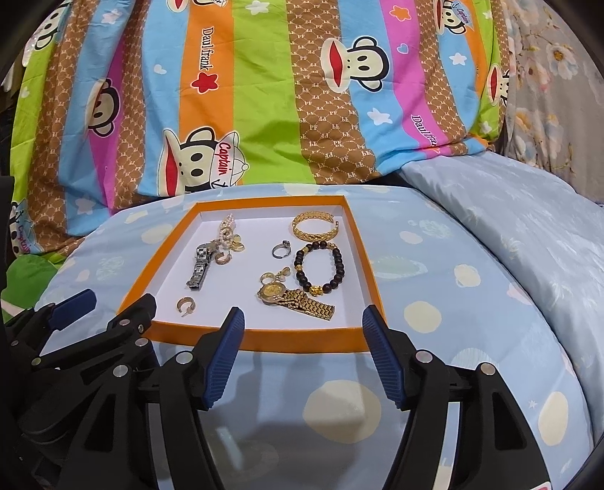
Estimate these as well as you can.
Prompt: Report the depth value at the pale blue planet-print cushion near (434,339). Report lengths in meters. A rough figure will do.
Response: 0.15 m

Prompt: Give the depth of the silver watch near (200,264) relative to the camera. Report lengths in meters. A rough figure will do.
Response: 0.22 m

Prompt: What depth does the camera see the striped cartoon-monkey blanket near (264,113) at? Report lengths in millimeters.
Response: 451 mm

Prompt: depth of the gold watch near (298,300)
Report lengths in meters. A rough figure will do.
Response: 0.19 m

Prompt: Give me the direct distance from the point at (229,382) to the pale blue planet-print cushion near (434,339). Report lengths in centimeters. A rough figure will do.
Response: 16 cm

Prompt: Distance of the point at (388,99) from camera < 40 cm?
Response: no

